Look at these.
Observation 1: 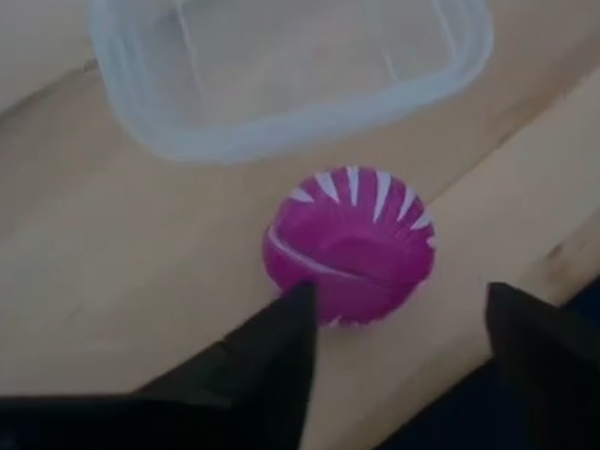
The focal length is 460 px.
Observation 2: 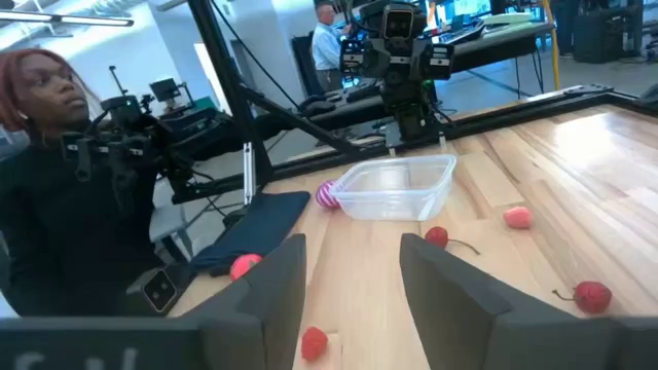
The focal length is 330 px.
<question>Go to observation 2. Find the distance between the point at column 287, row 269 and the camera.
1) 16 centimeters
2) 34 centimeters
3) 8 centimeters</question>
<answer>3</answer>
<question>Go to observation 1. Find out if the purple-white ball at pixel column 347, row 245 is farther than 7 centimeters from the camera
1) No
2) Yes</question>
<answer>2</answer>
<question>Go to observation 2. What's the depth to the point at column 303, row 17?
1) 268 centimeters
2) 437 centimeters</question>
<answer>2</answer>
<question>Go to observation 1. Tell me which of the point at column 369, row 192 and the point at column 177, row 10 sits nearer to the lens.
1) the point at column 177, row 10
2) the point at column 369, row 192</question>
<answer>2</answer>
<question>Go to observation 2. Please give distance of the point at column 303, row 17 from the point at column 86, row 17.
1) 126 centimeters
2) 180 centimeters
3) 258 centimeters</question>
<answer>3</answer>
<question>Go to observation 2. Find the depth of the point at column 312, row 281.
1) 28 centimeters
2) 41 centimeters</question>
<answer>2</answer>
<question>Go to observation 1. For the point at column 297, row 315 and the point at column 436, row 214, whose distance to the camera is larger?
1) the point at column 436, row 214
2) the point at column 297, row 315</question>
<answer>1</answer>
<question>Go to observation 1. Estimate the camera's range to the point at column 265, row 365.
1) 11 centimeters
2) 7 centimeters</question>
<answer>2</answer>
